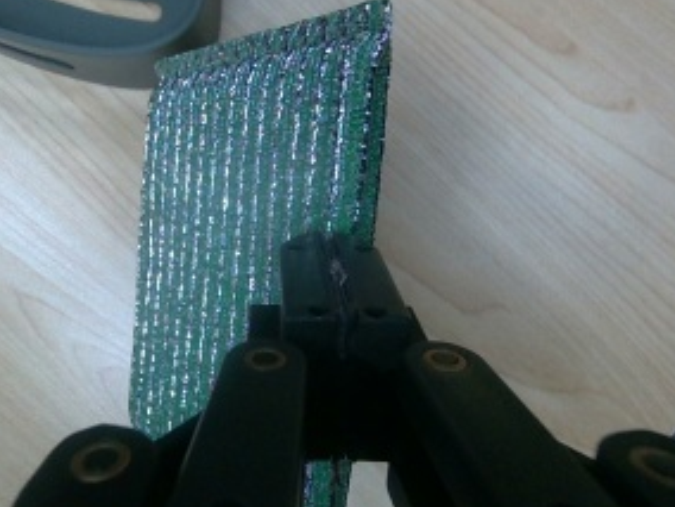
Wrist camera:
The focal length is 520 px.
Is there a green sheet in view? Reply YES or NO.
YES
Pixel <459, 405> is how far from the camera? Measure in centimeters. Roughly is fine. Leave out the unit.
7
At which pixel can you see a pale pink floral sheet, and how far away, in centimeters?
Not in frame
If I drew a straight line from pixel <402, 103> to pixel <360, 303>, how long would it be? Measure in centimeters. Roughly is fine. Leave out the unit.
15
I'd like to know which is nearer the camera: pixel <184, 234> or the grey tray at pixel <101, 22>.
pixel <184, 234>
